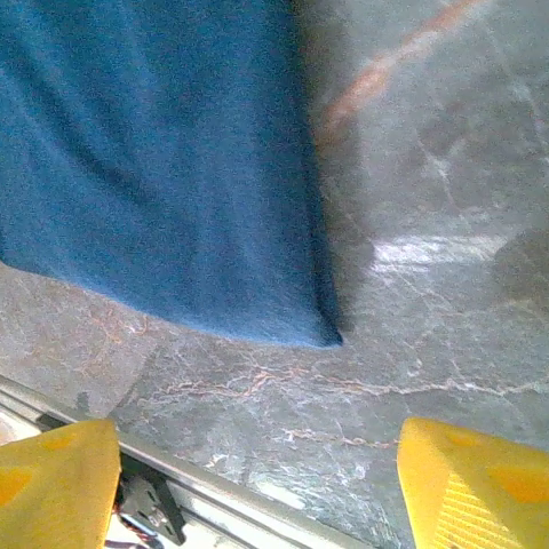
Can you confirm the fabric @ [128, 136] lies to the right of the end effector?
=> No
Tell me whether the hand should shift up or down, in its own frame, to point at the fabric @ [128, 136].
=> Up
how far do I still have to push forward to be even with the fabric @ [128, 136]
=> 8.8 centimeters
